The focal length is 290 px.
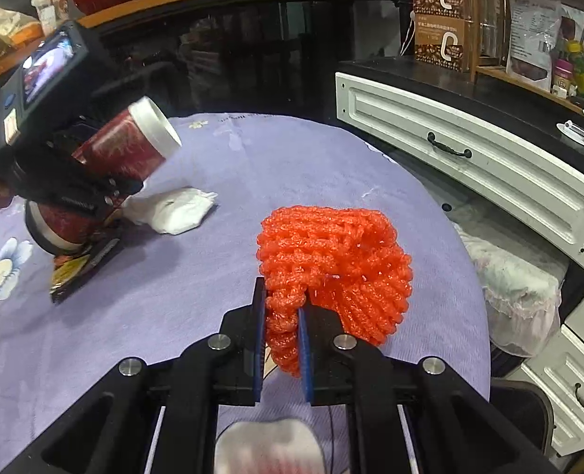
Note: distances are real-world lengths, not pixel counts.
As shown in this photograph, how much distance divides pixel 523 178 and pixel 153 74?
175.9 cm

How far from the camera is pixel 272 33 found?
4.582 feet

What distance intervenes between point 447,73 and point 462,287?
0.636 meters

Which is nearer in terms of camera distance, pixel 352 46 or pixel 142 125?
pixel 142 125

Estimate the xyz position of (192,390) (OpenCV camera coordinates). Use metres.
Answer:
(-0.023, 0.038, 0.060)

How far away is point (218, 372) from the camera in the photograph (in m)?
0.072

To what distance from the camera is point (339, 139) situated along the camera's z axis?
370 mm

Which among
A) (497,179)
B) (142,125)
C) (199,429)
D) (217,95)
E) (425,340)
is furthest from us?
(217,95)

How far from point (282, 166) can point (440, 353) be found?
25.7cm

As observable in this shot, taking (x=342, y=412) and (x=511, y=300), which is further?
(x=511, y=300)

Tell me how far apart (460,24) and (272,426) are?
875mm

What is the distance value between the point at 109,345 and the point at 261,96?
55.14 inches

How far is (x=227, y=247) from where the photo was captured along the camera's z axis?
0.245 m

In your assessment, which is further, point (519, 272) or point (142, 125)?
point (519, 272)

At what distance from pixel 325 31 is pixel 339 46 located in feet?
0.318

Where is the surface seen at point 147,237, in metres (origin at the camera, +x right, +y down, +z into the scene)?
(-0.142, 0.002, 0.261)

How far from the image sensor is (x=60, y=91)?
98mm

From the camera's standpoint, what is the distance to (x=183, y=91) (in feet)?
4.894

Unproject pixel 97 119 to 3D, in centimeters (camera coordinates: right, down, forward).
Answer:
(-11.1, -6.5, 12.9)

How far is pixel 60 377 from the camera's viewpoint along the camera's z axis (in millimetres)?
149

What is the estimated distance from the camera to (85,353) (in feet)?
0.554

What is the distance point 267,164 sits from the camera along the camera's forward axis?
33.8 centimetres

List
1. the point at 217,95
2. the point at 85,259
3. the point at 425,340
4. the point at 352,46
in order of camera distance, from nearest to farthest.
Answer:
the point at 425,340 < the point at 85,259 < the point at 352,46 < the point at 217,95
